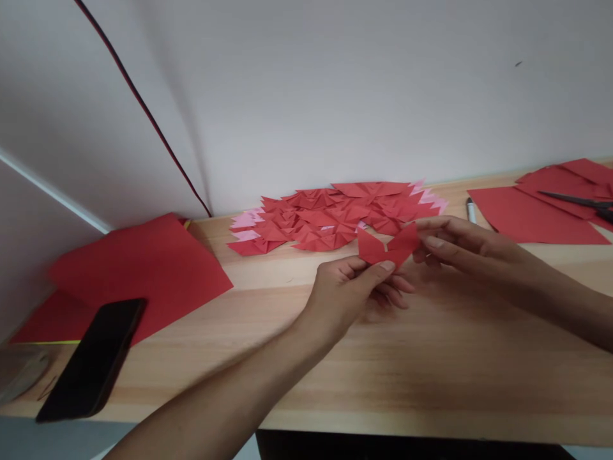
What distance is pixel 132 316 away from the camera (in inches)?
11.79

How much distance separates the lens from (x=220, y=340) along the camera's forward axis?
25.8 cm

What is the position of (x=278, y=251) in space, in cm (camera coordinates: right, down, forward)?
(-4.7, 4.8, 33.9)

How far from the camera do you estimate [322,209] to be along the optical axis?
1.163 ft

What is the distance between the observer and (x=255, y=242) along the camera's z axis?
352 millimetres

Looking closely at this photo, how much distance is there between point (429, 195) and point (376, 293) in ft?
0.82

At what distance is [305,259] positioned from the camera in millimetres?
318

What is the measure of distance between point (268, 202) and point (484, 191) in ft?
1.23

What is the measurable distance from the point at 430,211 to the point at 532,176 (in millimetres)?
201

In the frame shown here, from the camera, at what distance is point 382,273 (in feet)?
0.66

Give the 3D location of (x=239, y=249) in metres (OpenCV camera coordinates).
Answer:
(-0.119, 0.047, 0.356)

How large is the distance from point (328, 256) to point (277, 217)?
0.444 feet

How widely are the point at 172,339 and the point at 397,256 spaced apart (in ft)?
1.07

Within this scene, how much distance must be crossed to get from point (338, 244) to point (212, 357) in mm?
250

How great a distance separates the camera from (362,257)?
221 mm

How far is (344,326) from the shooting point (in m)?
0.18

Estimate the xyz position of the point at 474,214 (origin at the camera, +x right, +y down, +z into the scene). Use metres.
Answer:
(0.256, -0.031, 0.312)

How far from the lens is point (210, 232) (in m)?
0.42
